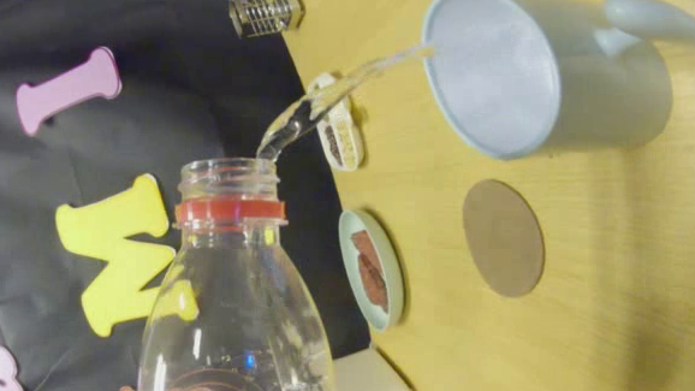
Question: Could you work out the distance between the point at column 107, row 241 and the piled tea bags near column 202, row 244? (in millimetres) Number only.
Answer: not found

Question: Where in the image do you see the bottle, and how far from the camera (in millimetres)?
Answer: column 235, row 368, 84 millimetres

